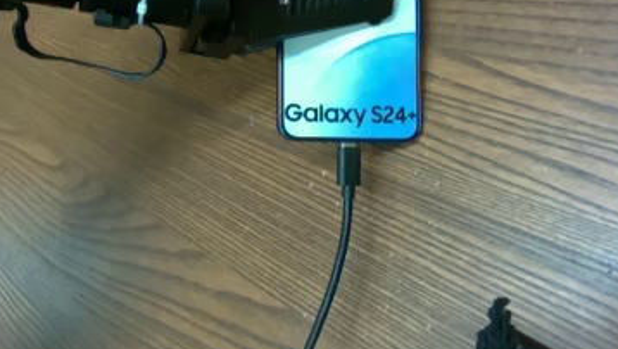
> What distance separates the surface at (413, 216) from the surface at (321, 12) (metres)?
0.114
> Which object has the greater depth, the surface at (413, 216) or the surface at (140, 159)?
surface at (140, 159)
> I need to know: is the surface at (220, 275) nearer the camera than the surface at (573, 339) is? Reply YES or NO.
NO
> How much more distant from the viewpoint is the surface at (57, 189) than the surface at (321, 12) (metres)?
0.190
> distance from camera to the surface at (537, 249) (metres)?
0.272
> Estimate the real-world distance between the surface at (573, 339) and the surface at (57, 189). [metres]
0.387
